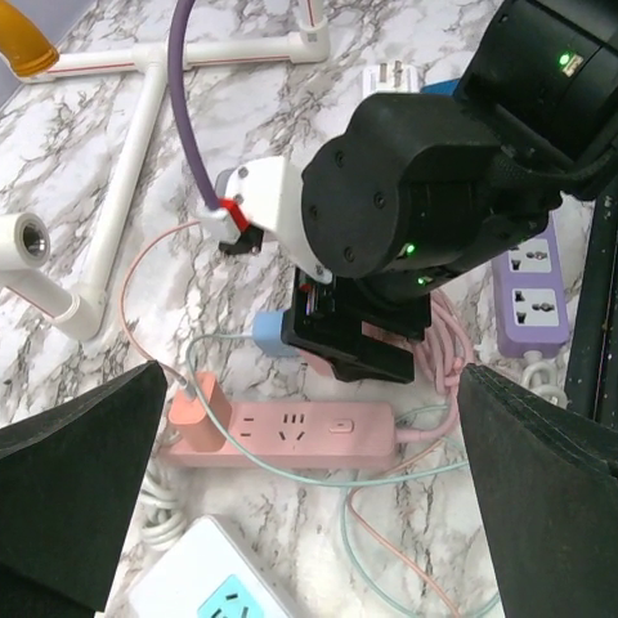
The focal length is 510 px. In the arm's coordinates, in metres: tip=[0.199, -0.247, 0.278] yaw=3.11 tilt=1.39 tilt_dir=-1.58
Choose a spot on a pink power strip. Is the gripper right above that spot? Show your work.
Pink power strip: pixel (292, 434)
Going straight down, the gripper lands at: (366, 512)
Error right in the picture ≈ -0.051 m
Error up in the picture ≈ 0.048 m
Picture right, in the arm's axes = (cos(yaw), sin(yaw)) = (cos(3.11), sin(3.11)) = (-1.000, 0.032)
Picture up, in the arm's axes = (-sin(yaw), cos(yaw)) = (-0.032, -1.000)
Move = error right × picture right + error up × picture up = -0.051 × (-1.000, 0.032) + 0.048 × (-0.032, -1.000) = (0.049, -0.050) m
New position = tip + move = (0.199, -0.247) + (0.049, -0.050) = (0.248, -0.297) m
Distance to move = √(0.049² + (-0.050)²) = 0.070 m
Lined up (within 0.02 m)? 0.070 ≥ 0.02, so no
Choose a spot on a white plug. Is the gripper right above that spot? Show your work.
White plug: pixel (395, 76)
Going straight down, the gripper lands at: (366, 512)
Error right in the picture ≈ 0.045 m
Error up in the picture ≈ 0.392 m
Picture right, in the arm's axes = (cos(yaw), sin(yaw)) = (cos(3.11), sin(3.11)) = (-1.000, 0.032)
Picture up, in the arm's axes = (-sin(yaw), cos(yaw)) = (-0.032, -1.000)
Move = error right × picture right + error up × picture up = 0.045 × (-1.000, 0.032) + 0.392 × (-0.032, -1.000) = (-0.058, -0.391) m
New position = tip + move = (0.199, -0.247) + (-0.058, -0.391) = (0.141, -0.638) m
Distance to move = √((-0.058)² + (-0.391)²) = 0.395 m
Lined up (within 0.02 m)? 0.395 ≥ 0.02, so no
